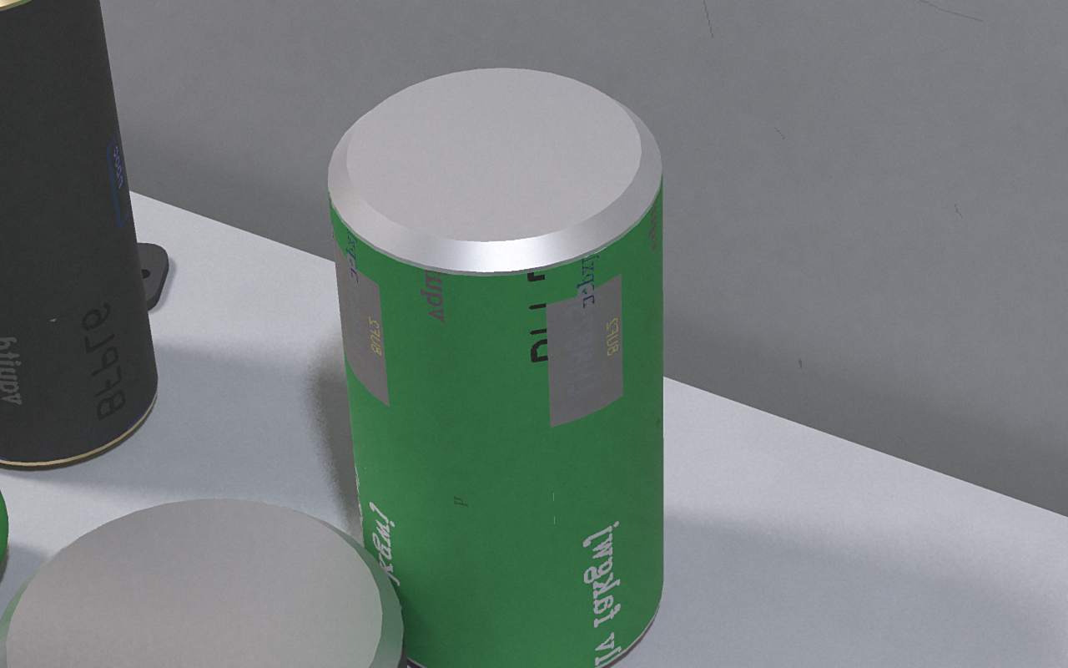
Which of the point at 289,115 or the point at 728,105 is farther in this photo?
the point at 289,115

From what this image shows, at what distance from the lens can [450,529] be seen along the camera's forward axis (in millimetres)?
570

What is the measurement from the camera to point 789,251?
66.0 centimetres

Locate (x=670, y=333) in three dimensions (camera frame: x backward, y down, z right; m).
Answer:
(-0.697, 0.000, 0.034)

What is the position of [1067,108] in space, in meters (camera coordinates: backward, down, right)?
(-0.595, -0.048, 0.114)

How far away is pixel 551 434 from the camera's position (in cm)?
55.3

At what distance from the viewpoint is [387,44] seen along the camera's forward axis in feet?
2.263

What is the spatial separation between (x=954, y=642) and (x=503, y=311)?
0.144m

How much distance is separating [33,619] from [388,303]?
0.105 meters

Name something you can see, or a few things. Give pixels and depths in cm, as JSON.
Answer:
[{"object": "can", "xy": [506, 364], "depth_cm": 53.9}]

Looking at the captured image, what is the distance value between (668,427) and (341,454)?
3.08 inches

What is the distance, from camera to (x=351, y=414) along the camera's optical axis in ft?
1.906

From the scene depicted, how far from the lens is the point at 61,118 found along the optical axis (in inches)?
23.74

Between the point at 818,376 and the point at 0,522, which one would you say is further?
the point at 818,376

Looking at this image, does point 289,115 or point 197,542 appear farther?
point 289,115

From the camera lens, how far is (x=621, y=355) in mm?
551

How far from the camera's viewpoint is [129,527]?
59.5 centimetres
